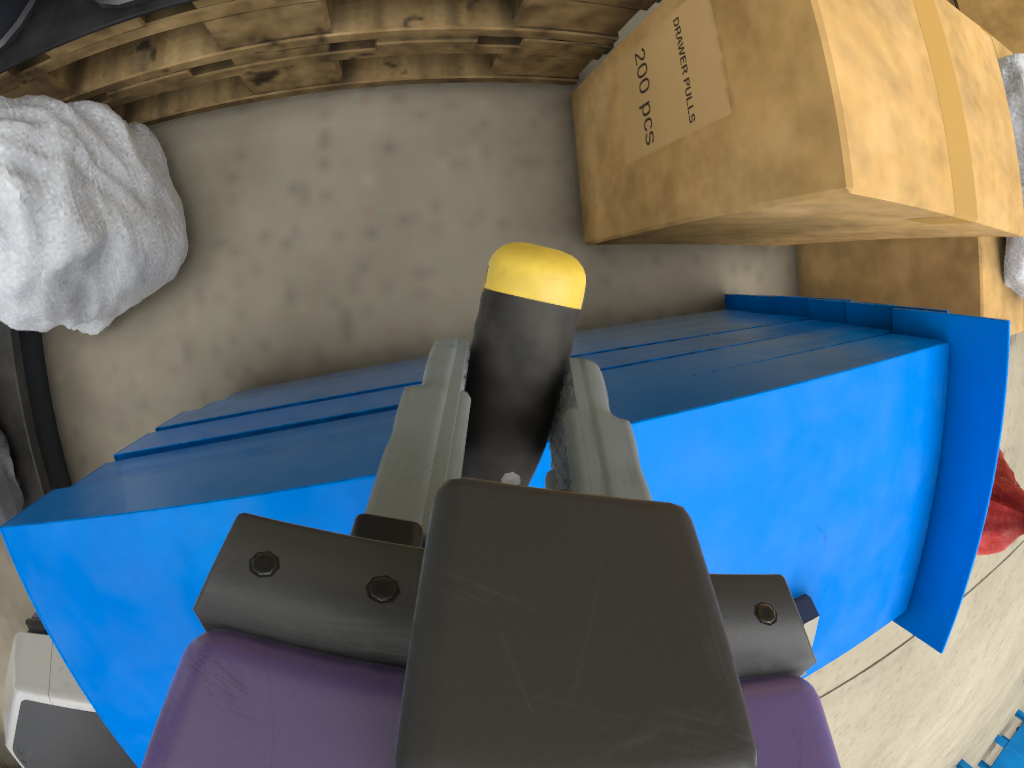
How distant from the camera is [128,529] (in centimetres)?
18.2

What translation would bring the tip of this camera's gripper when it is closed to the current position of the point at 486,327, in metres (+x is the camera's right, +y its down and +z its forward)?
(-0.007, -0.017, -0.016)

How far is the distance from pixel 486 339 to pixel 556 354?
2.1cm

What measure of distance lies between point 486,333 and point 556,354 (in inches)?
0.83

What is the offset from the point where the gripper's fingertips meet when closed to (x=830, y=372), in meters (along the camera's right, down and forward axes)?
(0.191, -0.007, 0.100)

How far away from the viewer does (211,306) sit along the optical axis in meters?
0.503

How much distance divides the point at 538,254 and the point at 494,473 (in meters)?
0.066

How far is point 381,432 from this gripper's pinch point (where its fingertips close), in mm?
140

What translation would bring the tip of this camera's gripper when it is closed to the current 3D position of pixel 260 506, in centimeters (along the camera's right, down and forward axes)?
(-11.0, 5.3, 3.7)

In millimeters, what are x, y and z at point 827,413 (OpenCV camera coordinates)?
(189, 18, 258)

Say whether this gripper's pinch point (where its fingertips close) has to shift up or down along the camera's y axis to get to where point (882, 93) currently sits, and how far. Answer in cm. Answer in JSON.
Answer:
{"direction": "up", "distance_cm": 17.2}

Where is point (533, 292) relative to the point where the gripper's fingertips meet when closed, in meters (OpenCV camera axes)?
(0.006, -0.026, -0.021)

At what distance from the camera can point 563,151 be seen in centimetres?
56.3

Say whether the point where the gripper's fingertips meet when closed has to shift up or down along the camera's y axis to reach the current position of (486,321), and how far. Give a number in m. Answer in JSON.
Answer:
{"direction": "up", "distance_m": 0.018}

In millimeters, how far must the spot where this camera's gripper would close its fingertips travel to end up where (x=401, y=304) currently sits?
425

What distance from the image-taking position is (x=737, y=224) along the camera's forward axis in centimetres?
38.0

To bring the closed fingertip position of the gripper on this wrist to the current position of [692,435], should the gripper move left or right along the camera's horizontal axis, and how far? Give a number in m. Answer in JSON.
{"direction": "right", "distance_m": 0.090}

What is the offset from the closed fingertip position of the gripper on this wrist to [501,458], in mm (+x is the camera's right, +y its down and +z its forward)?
(-3, 22, -9)

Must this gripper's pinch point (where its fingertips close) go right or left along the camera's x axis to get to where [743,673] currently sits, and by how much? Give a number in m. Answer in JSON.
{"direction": "right", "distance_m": 0.035}

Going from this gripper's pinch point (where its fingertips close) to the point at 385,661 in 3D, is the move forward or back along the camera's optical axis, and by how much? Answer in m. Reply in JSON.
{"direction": "back", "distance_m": 0.102}
